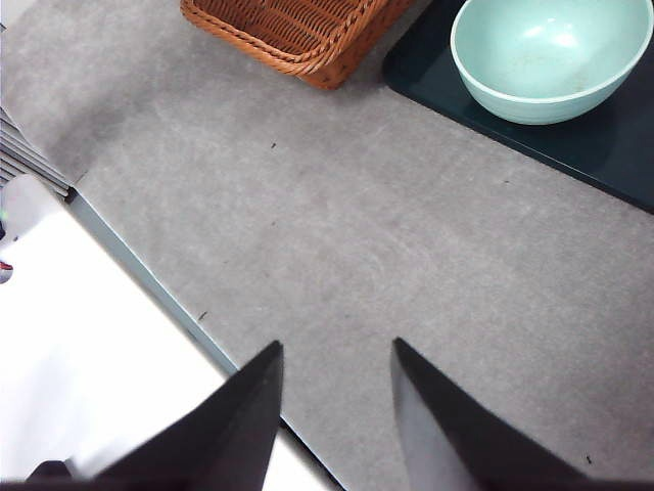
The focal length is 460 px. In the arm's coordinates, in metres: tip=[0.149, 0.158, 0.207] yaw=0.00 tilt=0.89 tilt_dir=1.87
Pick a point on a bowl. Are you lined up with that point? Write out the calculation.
Bowl: pixel (552, 56)
Where the gripper would land, going straight down: (439, 425)
Error right in the picture ≈ 0.108 m
Error up in the picture ≈ 0.251 m
Picture right, in the arm's axes = (cos(yaw), sin(yaw)) = (cos(0.00), sin(0.00)) = (1.000, 0.000)
Picture up, in the arm's axes = (-sin(yaw), cos(yaw)) = (0.000, 1.000)
Move = error right × picture right + error up × picture up = 0.108 × (1.000, 0.000) + 0.251 × (0.000, 1.000) = (0.108, 0.251) m
Goal = tip + move = (0.149, 0.158) + (0.108, 0.251) = (0.257, 0.409) m
Length of the move = √(0.108² + 0.251²) = 0.273 m
Lined up (within 0.02 m)? 0.273 ≥ 0.02, so no
